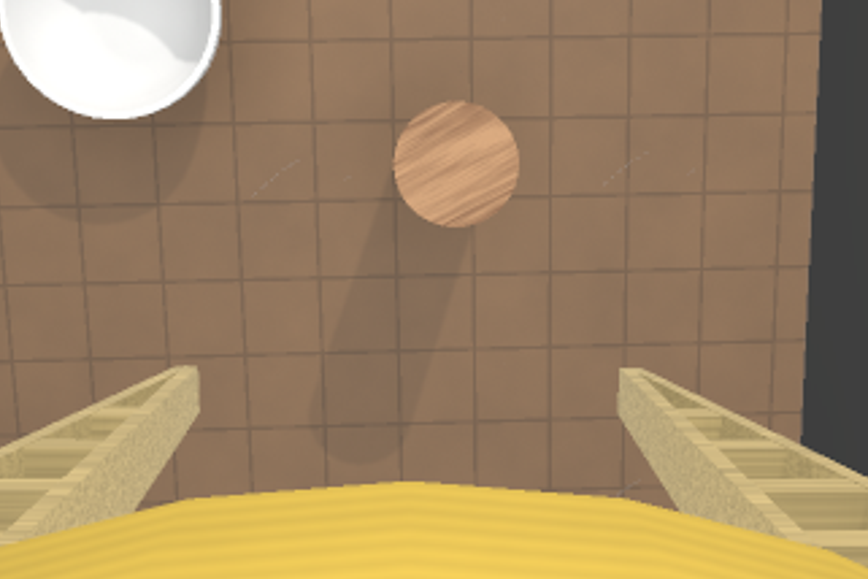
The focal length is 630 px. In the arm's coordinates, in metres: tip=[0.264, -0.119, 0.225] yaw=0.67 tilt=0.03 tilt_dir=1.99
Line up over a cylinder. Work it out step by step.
Cylinder: at (455, 163)
Where the gripper would land: (408, 226)
Offset right in the picture ~ 0.017 m
Offset up in the picture ~ 0.035 m
Picture right, in the arm's axes = (cos(yaw), sin(yaw)) = (cos(0.67), sin(0.67)) = (0.784, 0.621)
Picture up, in the arm's axes = (-sin(yaw), cos(yaw)) = (-0.621, 0.784)
Move = offset right * picture right + offset up * picture up = 0.017 * (0.784, 0.621) + 0.035 * (-0.621, 0.784) = (-0.008, 0.038) m
Goal = tip + move = (0.264, -0.119) + (-0.008, 0.038) = (0.256, -0.081) m
Distance to move = sqrt((-0.008)**2 + 0.038**2) = 0.039 m
Already lined up (within 0.02 m)? 0.039 >= 0.02, so no
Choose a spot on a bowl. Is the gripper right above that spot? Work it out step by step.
Bowl: at (109, 6)
Where the gripper would land: (408, 226)
Offset right in the picture ~ -0.142 m
Offset up in the picture ~ 0.104 m
Picture right, in the arm's axes = (cos(yaw), sin(yaw)) = (cos(0.67), sin(0.67)) = (0.784, 0.621)
Picture up, in the arm's axes = (-sin(yaw), cos(yaw)) = (-0.621, 0.784)
Move = offset right * picture right + offset up * picture up = -0.142 * (0.784, 0.621) + 0.104 * (-0.621, 0.784) = (-0.176, -0.007) m
Goal = tip + move = (0.264, -0.119) + (-0.176, -0.007) = (0.088, -0.126) m
Distance to move = sqrt((-0.176)**2 + (-0.007)**2) = 0.176 m
Lined up (within 0.02 m)? 0.176 >= 0.02, so no
